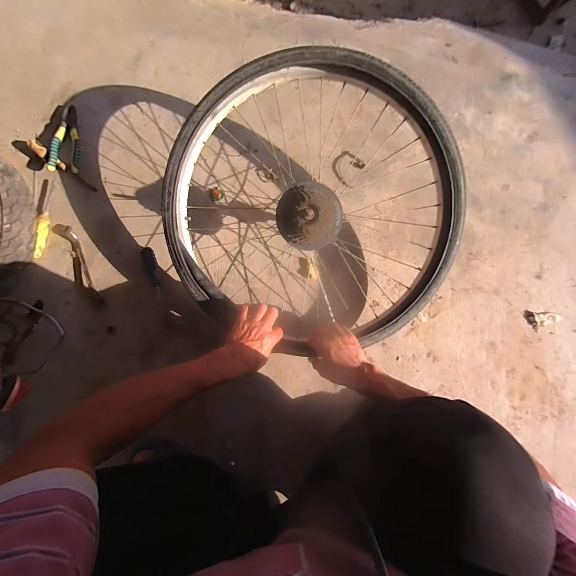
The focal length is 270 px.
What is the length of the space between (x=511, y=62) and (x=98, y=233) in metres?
1.153

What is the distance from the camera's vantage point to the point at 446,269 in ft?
1.738

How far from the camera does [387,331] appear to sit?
1.840 feet

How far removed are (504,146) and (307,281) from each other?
0.580 m

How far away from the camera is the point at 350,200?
647 millimetres

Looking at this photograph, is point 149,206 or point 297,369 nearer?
point 297,369

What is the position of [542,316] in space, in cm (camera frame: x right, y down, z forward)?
(55.6, 6.3, 59.3)

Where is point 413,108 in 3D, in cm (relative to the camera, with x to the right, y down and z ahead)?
(22.9, -32.9, 49.6)

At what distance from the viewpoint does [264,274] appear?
25.46 inches

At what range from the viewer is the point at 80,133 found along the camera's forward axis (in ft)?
2.379

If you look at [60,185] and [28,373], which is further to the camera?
[60,185]

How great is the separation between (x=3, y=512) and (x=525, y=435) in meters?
0.821

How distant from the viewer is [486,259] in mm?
617

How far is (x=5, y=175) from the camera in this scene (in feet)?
1.945

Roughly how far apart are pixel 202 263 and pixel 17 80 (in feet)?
2.485

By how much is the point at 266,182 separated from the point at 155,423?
0.553 metres

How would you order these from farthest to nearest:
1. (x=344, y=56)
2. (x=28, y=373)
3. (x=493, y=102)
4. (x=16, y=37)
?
(x=16, y=37) → (x=493, y=102) → (x=28, y=373) → (x=344, y=56)

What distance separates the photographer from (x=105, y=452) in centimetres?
32.7

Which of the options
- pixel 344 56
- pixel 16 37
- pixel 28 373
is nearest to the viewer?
pixel 344 56

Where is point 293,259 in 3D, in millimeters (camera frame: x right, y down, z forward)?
(14, -67, 649)

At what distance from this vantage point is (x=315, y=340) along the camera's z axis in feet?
1.823

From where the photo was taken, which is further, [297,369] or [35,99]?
[35,99]

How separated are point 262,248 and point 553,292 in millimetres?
663
